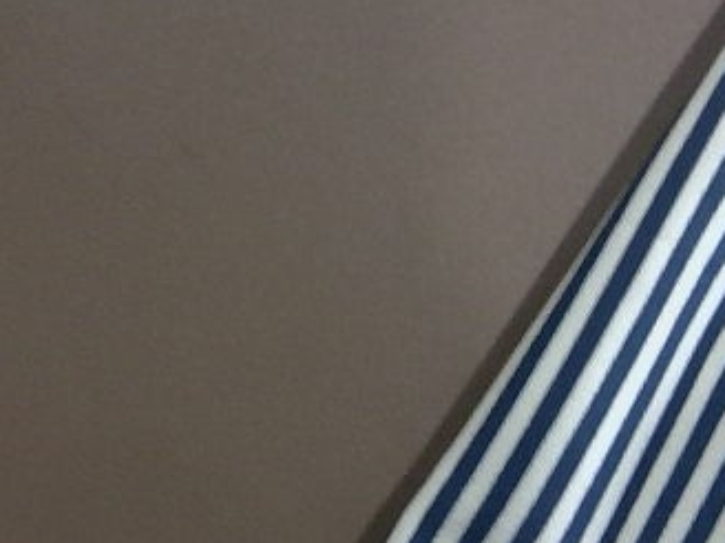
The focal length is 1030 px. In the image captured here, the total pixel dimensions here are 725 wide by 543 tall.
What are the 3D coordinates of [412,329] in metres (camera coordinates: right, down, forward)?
(0.008, 0.009, 0.168)

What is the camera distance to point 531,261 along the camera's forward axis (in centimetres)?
16.8

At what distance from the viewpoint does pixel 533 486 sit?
16.4cm

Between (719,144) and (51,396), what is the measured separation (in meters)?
0.12

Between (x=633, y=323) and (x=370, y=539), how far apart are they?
0.05 m

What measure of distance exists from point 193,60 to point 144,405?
0.06 meters

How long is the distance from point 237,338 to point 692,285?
74 mm

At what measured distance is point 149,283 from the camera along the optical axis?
169 mm

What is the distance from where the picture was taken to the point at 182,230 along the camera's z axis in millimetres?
170

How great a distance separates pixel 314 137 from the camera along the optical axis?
0.17 m

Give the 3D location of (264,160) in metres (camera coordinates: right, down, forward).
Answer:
(-0.016, -0.019, 0.171)

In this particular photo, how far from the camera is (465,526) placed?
16.4 cm

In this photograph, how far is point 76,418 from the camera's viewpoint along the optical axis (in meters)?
0.17

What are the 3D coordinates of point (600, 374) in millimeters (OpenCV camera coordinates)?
(38, 16, 165)

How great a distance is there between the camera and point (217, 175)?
17.1cm

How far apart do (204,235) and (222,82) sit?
0.03m

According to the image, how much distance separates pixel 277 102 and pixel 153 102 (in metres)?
0.02

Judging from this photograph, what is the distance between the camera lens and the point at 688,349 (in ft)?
0.55
